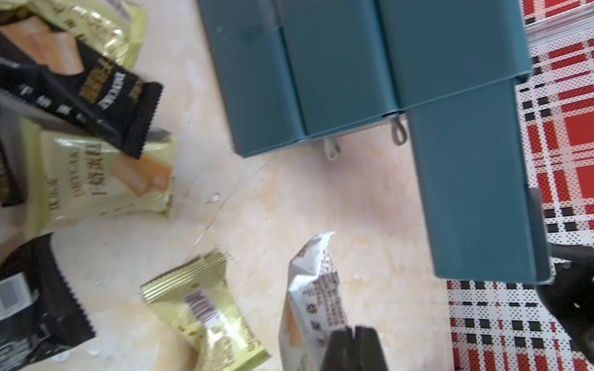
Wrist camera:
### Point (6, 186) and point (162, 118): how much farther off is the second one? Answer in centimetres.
About 7.2 cm further away.

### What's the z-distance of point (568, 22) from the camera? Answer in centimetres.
Roughly 64.2 cm from the viewpoint.

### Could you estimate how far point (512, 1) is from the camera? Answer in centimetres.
Around 13.7 cm.

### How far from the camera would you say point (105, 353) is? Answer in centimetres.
Roughly 20.0 cm.

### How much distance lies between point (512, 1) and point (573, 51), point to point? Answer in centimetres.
78.6 cm or so.

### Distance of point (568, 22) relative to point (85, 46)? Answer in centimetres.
approx 93.7 cm

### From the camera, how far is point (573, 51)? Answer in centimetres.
I'd estimate 64.4 cm.

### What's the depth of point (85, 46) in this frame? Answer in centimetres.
Close to 19.1 cm.

